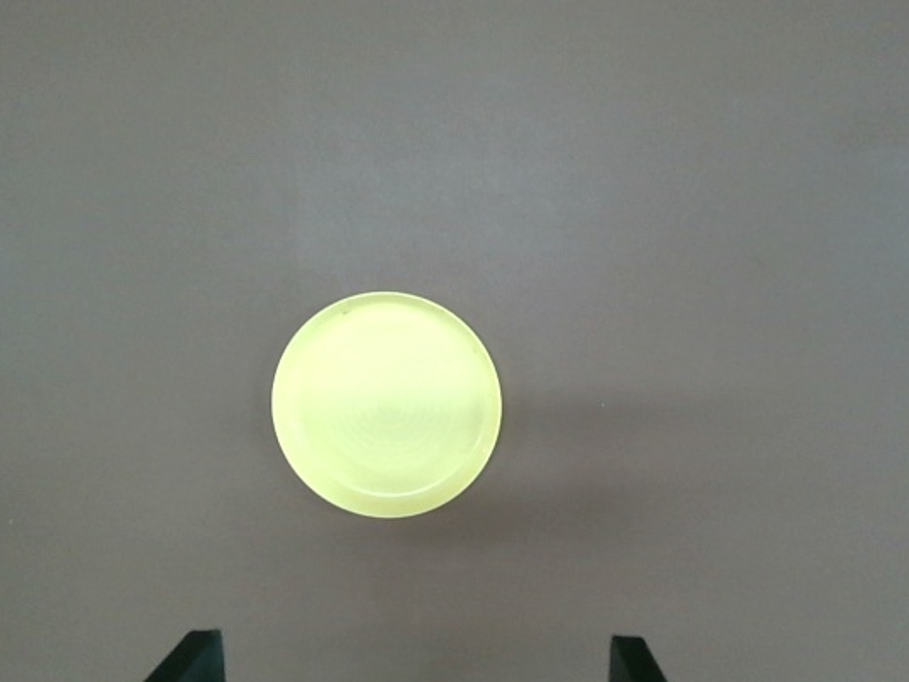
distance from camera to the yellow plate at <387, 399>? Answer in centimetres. 54.6 cm
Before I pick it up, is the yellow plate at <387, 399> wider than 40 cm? no
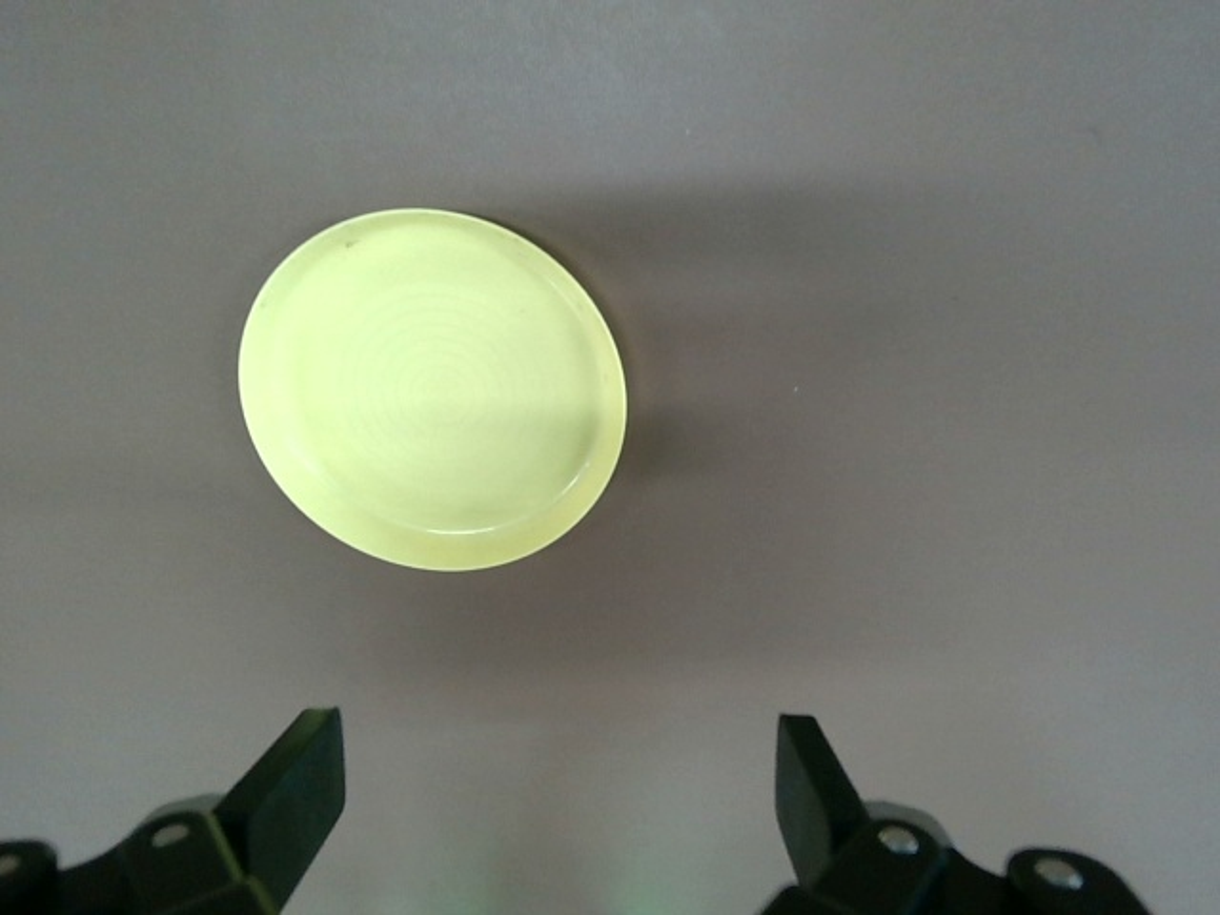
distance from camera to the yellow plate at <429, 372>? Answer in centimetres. 36.5 cm
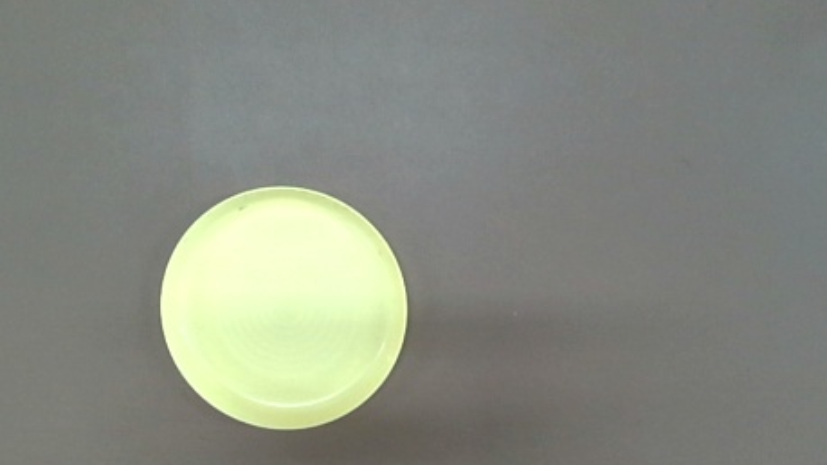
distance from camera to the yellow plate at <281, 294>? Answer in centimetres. 53.9 cm
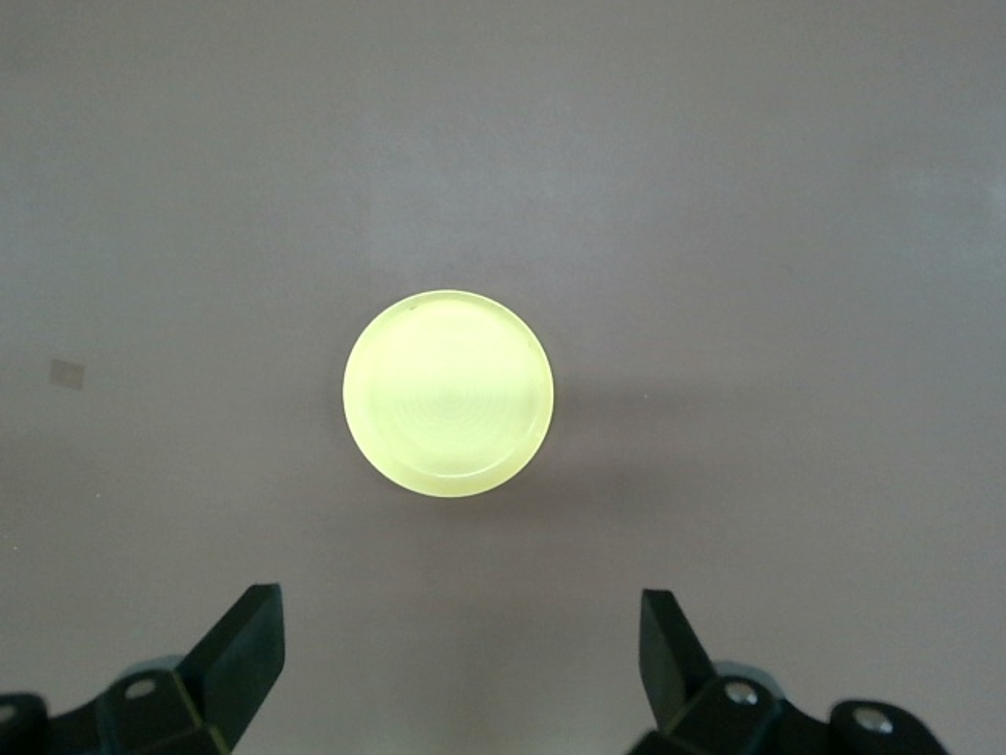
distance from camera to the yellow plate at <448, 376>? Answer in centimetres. 54.9 cm
